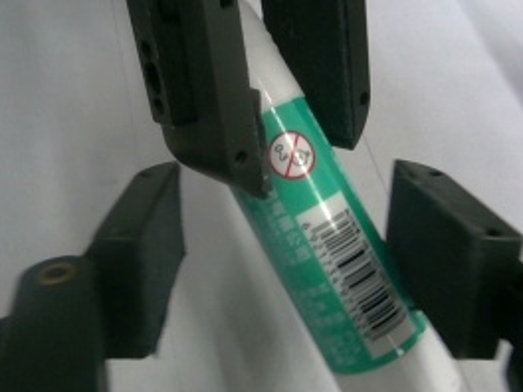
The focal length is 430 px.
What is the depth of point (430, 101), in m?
0.20
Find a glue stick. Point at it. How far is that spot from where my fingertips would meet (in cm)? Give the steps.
Where the fingertips would meet: at (280, 194), depth ~ 11.2 cm
Glue stick: at (391, 365), depth ~ 7.5 cm
Forward = object depth - fingertip depth = 7.5 - 11.2 = -3.7 cm
Right of the fingertips ~ 1.7 cm
Down from the fingertips ~ 2.8 cm
Distance = sqrt(forward**2 + right**2 + down**2) = sqrt((-3.7)**2 + 1.7**2 + 2.8**2) = 4.9 cm
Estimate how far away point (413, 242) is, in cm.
7.9
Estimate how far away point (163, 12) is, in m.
0.07
